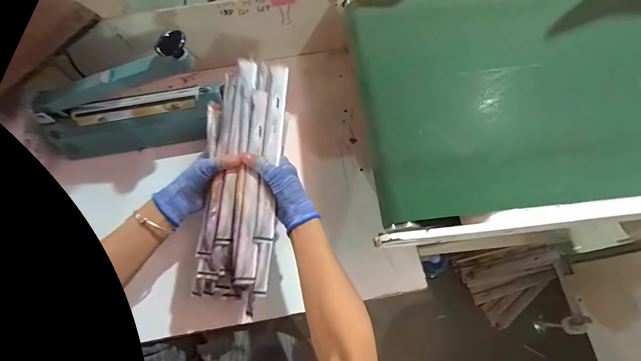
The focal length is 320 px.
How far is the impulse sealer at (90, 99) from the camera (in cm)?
54.8
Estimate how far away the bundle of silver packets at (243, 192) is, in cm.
50.0
